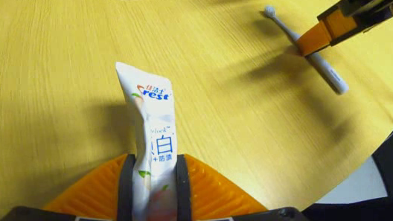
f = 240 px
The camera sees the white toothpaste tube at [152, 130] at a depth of 14cm.
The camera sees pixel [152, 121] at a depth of 14cm.
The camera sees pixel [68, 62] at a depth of 24cm.
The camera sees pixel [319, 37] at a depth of 26cm.
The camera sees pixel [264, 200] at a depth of 21cm.
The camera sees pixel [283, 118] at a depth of 25cm.
